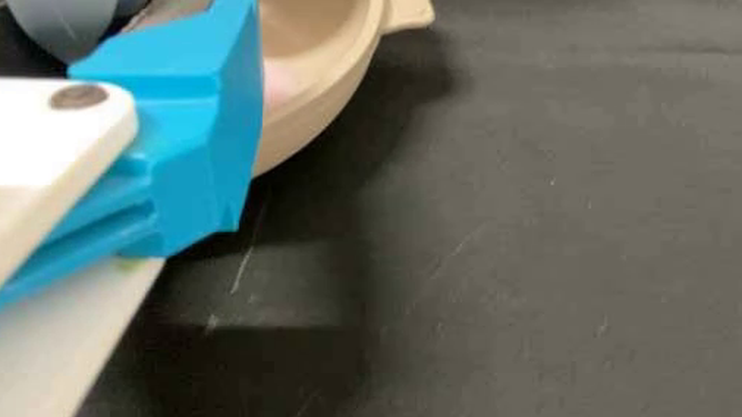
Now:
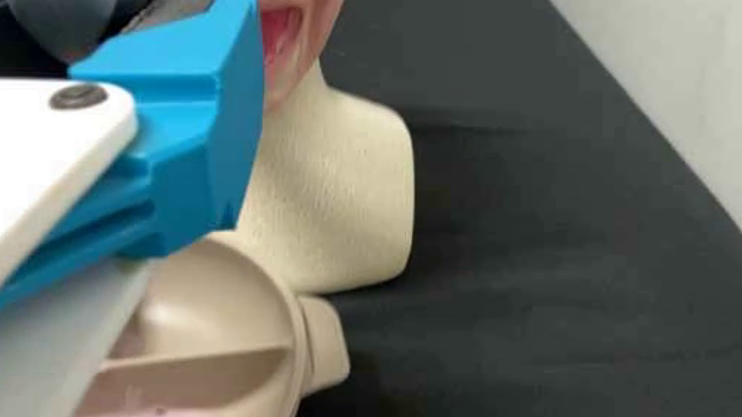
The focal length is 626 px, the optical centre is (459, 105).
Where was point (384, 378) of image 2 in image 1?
[467, 50]
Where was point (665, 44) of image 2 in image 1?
out of view
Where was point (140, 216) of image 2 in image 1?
on the gripper
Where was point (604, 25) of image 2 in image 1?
out of view
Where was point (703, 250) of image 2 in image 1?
out of view
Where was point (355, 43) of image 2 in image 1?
out of view
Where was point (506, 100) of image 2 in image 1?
out of view
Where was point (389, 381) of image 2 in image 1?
[472, 53]
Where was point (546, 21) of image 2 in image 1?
out of view
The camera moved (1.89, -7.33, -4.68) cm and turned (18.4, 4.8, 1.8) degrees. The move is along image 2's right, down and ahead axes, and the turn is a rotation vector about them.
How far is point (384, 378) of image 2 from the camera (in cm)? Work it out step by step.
In image 1: (467, 50)
Lens distortion: small
Without the rotation = (467, 50) rotated by (-18.4, -4.8, -1.8) degrees = (415, 255)
Parallax in y = 255 − 378 = -123 px
Pixels from centre = 255 − 105 = 150 px
Depth = (focal length × move down − pixels from centre × move ahead) ÷ parallax = (626 × (-7.33) − 150 × (-4.68)) ÷ (-123) = (-4588.58 − (-702)) ÷ (-123) = -3886.58 ÷ (-123) = 31.6 cm
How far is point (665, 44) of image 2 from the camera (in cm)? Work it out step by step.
In image 1: out of view, so can't triangulate
Depth by eye ≈ 60.2 cm
